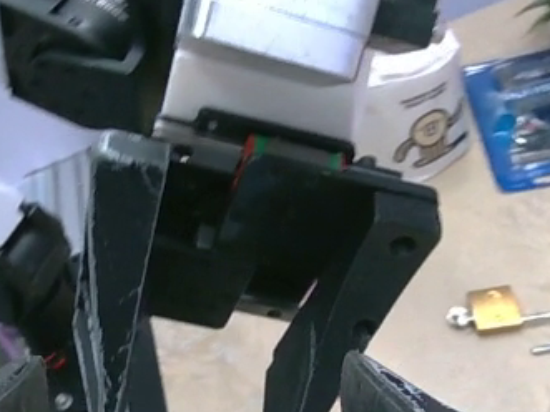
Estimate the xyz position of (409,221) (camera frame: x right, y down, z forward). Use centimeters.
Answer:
(3.8, 0.5, 19.4)

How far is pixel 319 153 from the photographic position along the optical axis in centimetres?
20.3

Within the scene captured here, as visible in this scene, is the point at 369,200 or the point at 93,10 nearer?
the point at 369,200

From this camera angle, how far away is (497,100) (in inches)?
26.60

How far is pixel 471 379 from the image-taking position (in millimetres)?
478

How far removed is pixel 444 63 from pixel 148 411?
1.241 feet

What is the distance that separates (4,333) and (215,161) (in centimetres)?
50.7

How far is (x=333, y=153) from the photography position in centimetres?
20.5

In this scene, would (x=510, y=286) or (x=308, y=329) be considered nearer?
(x=308, y=329)

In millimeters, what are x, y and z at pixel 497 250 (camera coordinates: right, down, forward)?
(181, 37, 559)

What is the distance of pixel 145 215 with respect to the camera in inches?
7.37

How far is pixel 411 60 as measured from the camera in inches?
22.83

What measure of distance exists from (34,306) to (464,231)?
0.369 m

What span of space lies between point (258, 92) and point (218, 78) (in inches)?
0.48

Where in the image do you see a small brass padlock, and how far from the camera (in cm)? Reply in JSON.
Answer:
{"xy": [500, 313], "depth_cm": 50.4}

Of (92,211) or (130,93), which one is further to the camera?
(130,93)

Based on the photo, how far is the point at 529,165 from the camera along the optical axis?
2.016 feet

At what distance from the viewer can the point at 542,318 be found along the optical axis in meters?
0.497
